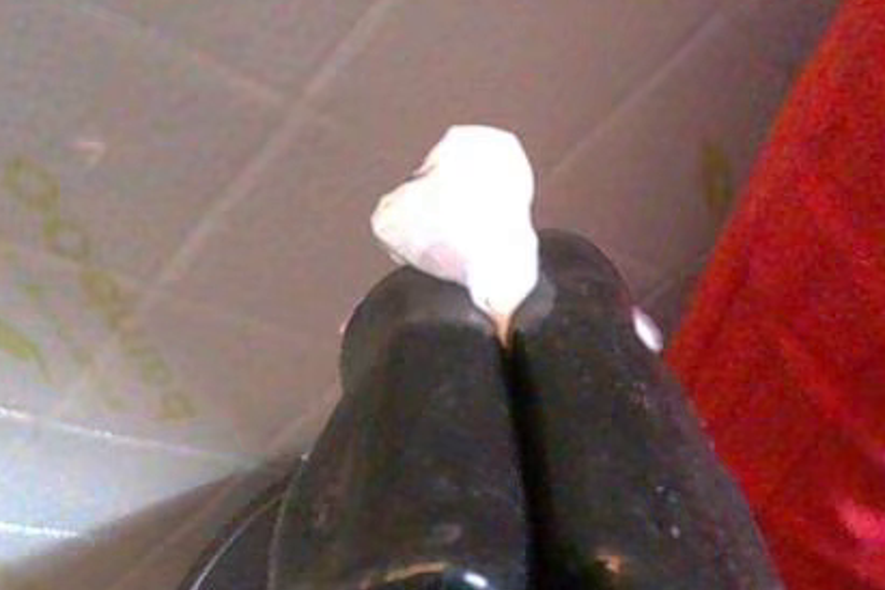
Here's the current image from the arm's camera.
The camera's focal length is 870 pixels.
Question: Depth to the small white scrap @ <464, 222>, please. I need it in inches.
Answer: I'd estimate 3.0 inches.

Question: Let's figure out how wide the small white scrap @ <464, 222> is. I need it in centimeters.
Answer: The small white scrap @ <464, 222>: about 1.4 centimeters.

